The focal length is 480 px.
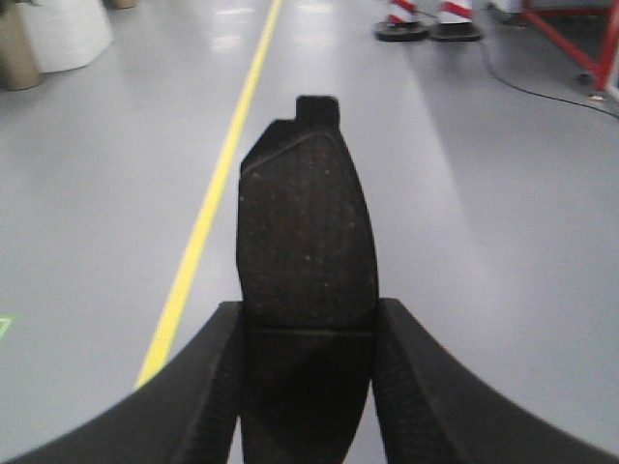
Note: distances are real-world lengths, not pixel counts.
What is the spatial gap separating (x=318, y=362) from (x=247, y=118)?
2553 mm

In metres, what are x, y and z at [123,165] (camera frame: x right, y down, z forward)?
(-0.871, -0.238, 2.237)

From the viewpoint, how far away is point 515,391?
1.235 meters

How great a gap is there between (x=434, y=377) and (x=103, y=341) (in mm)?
1497

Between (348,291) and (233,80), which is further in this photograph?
(233,80)

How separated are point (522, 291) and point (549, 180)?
71.9 cm

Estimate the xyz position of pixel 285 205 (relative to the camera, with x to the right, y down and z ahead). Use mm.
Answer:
(-6, -3, 125)

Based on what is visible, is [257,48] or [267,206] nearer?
[267,206]

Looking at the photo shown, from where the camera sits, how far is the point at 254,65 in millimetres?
3272

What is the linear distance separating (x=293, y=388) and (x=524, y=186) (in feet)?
6.781

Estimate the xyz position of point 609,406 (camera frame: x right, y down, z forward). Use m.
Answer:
(0.746, 0.474, 1.198)

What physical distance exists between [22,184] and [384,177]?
160.9 cm

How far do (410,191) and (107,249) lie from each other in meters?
1.198

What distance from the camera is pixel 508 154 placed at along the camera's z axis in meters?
2.197

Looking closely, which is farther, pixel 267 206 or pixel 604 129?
pixel 604 129

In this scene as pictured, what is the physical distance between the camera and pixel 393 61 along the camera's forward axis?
3.233m

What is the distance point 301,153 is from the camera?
12.4 cm

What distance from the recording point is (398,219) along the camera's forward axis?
183.3 centimetres

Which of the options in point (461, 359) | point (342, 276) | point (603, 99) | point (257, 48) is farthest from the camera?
point (257, 48)

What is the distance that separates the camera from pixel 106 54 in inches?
141.45

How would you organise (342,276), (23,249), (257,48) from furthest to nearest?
(257,48), (23,249), (342,276)

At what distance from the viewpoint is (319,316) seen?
0.123m

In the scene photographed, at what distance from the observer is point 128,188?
6.801 feet
